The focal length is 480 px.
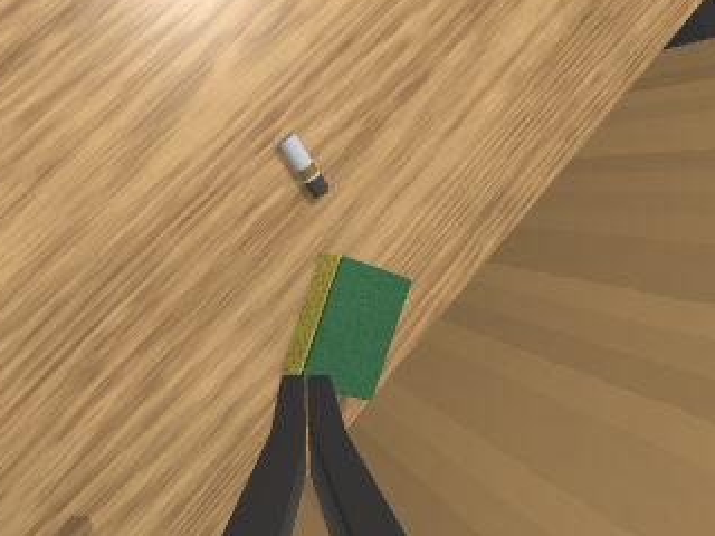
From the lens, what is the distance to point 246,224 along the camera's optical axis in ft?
1.142

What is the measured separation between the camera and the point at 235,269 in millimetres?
349

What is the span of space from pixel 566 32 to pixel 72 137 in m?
0.444

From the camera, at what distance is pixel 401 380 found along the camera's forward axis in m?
0.906

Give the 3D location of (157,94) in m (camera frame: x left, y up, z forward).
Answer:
(0.135, 0.116, 0.302)

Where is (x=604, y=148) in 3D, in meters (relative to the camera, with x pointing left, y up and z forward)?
(-0.481, 0.241, 1.041)

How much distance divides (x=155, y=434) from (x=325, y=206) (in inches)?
8.40

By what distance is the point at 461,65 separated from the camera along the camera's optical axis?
0.424 metres

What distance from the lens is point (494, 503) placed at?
2.142ft

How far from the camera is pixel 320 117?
1.198 ft

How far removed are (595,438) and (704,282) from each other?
0.261 meters

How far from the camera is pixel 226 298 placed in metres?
0.349

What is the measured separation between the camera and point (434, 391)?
0.842 m
